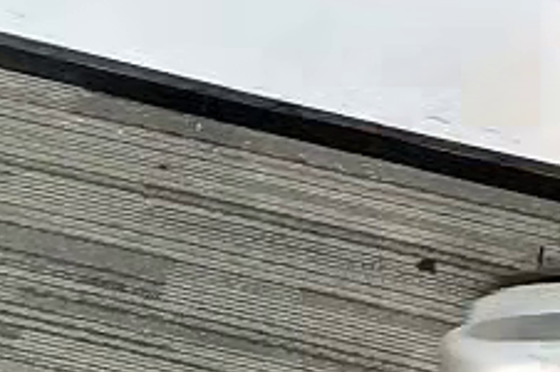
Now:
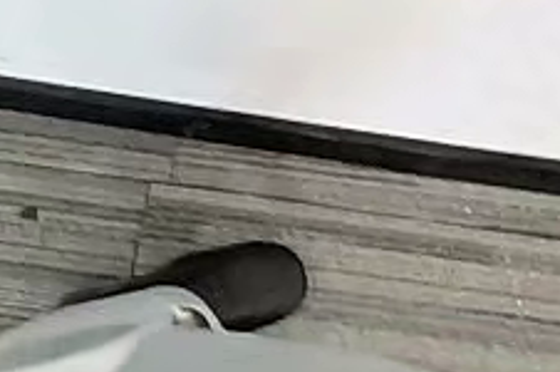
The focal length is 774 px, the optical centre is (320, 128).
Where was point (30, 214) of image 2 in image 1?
[428, 266]
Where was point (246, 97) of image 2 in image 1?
out of view
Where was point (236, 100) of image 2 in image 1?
out of view
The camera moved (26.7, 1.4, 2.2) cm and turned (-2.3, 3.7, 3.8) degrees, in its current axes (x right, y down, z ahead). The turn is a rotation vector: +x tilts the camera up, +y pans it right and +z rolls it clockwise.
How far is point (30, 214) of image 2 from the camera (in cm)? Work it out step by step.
Same point in image 1: (428, 266)
Lens distortion: small
Without the rotation = (428, 266) rotated by (2.3, -3.7, -3.8) degrees = (385, 228)
Shift in x = 385 - 30 = 355 px
Pixels from centre = 385 - 320 = 65 px
Depth = (focal length · move right - pixels from centre · move ahead) / shift = (774 · 26.7 - 65 · 2.2) / 355 = (20665.8 - 143) / 355 = 20522.8 / 355 = 57.8 cm
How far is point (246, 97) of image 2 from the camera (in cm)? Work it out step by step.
Same point in image 1: out of view, so can't triangulate
Depth by eye ≈ 55.0 cm
